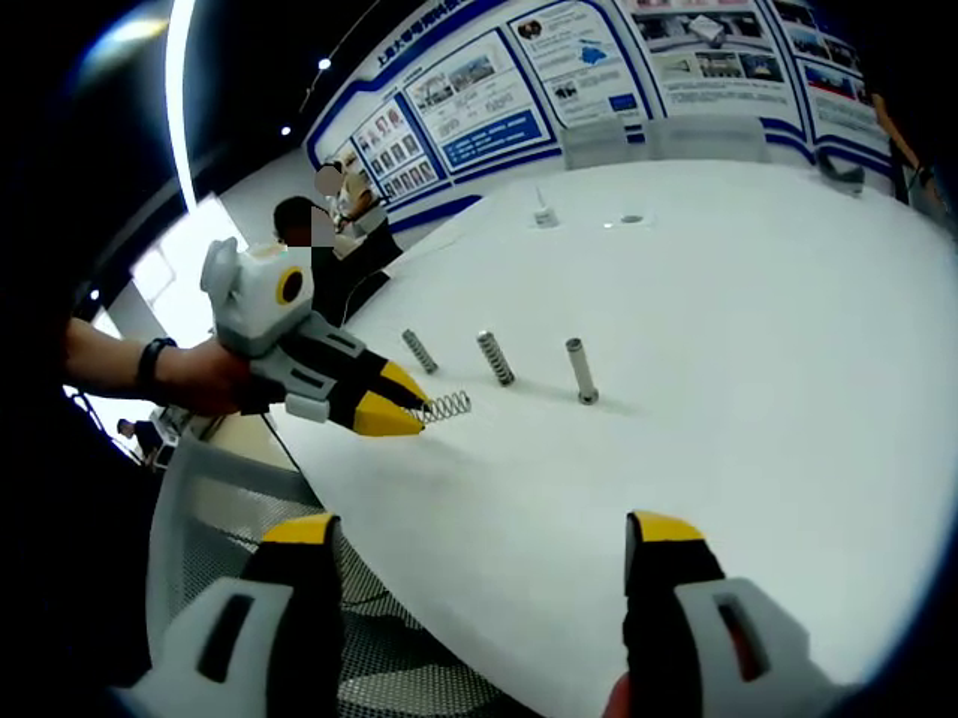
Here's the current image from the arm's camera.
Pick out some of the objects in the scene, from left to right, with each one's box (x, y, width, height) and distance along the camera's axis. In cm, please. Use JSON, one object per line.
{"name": "blue white poster board", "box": [352, 99, 87, 101], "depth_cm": 261.3}
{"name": "small white object", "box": [534, 187, 24, 42], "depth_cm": 53.4}
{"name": "gray mesh chair", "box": [560, 118, 72, 53], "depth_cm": 145.6}

